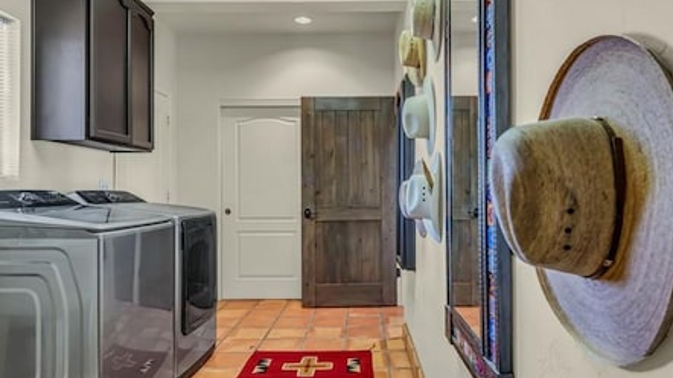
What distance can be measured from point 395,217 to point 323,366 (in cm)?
200

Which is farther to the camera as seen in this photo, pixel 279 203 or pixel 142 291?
pixel 279 203

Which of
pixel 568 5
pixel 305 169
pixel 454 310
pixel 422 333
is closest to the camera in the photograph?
pixel 568 5

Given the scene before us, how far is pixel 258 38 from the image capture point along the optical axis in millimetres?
5392

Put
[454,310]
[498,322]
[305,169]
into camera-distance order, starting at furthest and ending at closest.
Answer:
[305,169] → [454,310] → [498,322]

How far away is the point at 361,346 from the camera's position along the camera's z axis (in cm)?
375

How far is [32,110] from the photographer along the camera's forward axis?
3.06 meters

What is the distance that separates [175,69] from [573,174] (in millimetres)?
5258

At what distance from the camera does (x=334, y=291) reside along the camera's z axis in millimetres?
5105

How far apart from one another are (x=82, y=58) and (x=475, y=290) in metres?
2.59

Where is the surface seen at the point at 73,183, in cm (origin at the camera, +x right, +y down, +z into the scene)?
(-164, -3, 349)

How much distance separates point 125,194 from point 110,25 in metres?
1.12

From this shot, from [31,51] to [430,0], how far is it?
2.24m

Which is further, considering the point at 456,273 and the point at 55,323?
the point at 55,323

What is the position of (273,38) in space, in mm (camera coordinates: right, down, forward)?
(-615, -1475, 5396)

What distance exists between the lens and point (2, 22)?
9.56ft

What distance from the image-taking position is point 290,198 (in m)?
5.46

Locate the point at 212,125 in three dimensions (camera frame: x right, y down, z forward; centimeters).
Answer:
(-122, -62, 545)

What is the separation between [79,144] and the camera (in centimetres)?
340

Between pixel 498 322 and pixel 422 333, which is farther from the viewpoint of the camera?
pixel 422 333

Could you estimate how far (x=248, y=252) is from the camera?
547 centimetres

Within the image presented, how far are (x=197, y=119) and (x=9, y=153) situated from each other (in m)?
2.59

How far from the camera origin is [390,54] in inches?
207
